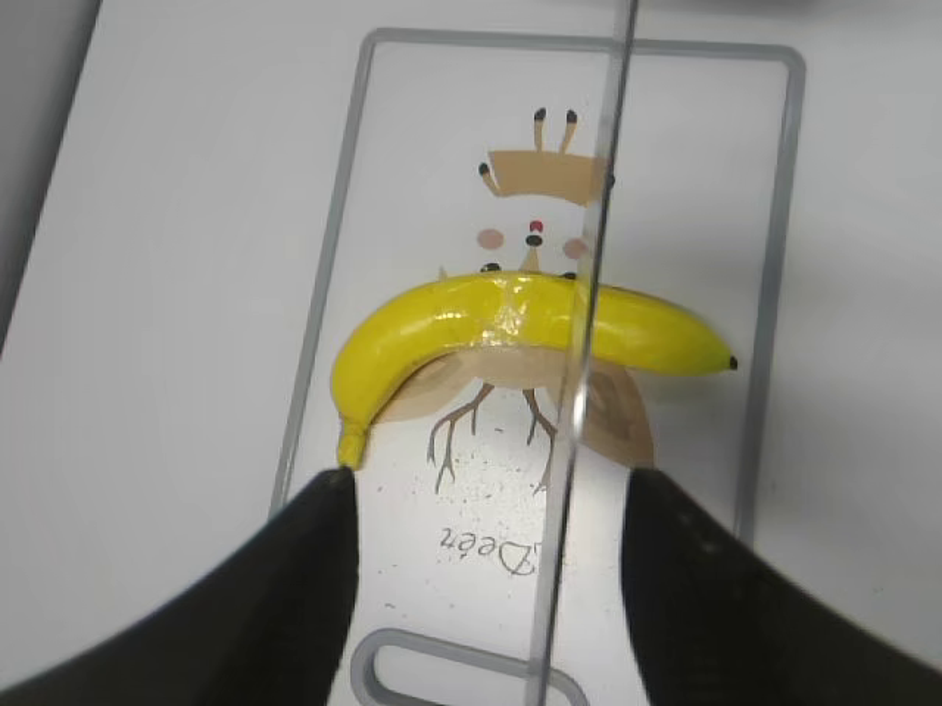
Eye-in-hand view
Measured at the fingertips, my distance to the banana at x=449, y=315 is 0.20 m.
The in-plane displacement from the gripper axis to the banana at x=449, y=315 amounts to 0.01 m left and 0.03 m down.
